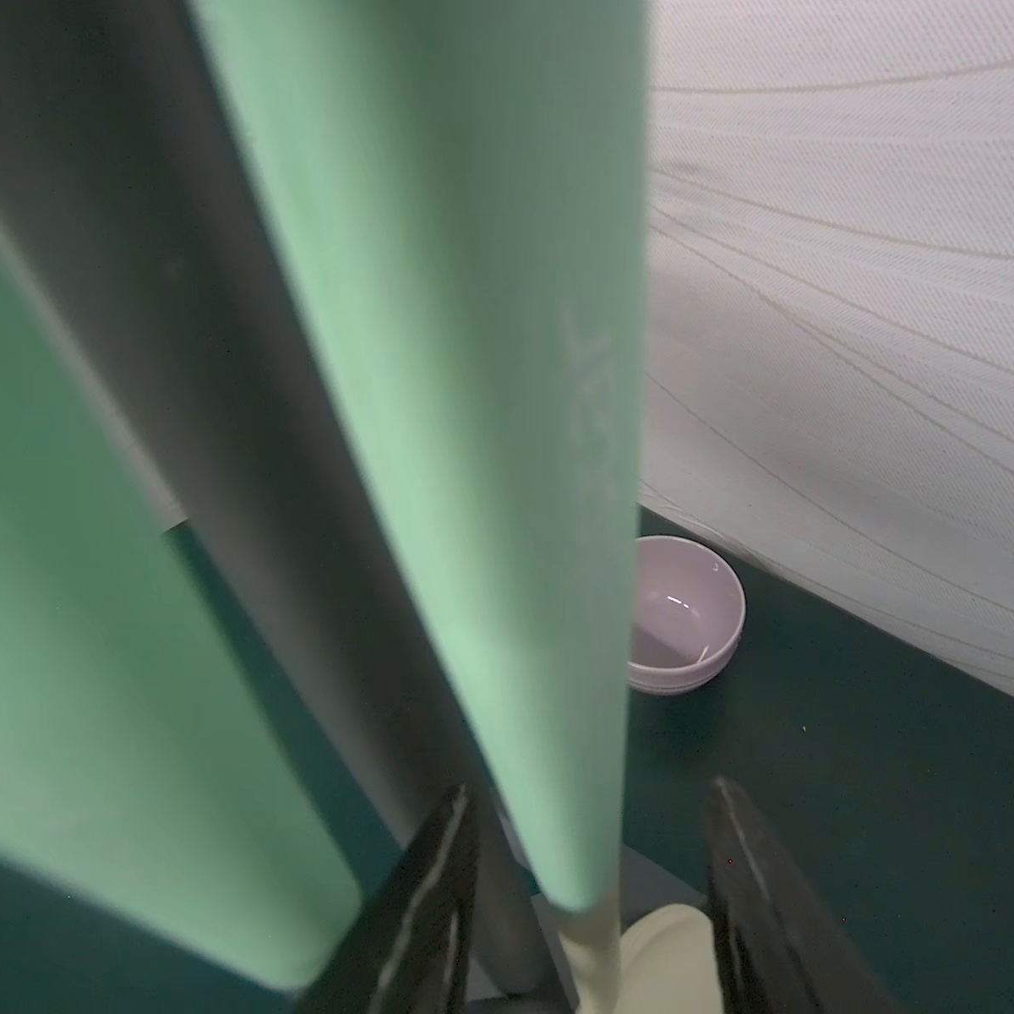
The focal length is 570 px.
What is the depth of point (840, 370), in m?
0.41
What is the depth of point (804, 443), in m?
0.45
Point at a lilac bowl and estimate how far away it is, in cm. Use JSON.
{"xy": [689, 589], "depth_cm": 45.8}
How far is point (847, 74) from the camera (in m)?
0.32
